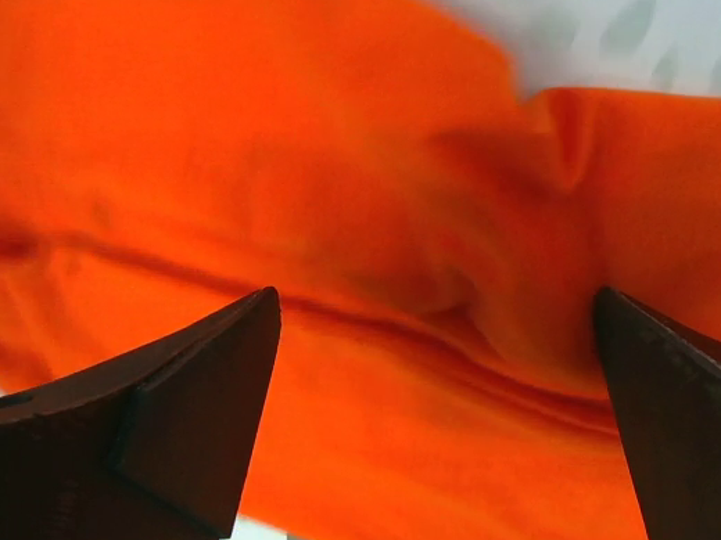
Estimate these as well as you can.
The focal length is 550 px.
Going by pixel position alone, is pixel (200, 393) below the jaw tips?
Yes.
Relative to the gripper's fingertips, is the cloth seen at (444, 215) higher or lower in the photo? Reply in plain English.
The cloth seen at (444, 215) is higher in the photo.
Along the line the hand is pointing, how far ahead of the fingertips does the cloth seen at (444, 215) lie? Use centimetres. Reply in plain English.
The approach-axis offset between the TCP and the cloth seen at (444, 215) is 1.4cm.
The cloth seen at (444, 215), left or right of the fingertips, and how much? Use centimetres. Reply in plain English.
With respect to the gripper tips, the lateral displacement of the cloth seen at (444, 215) is 0.2cm to the right.
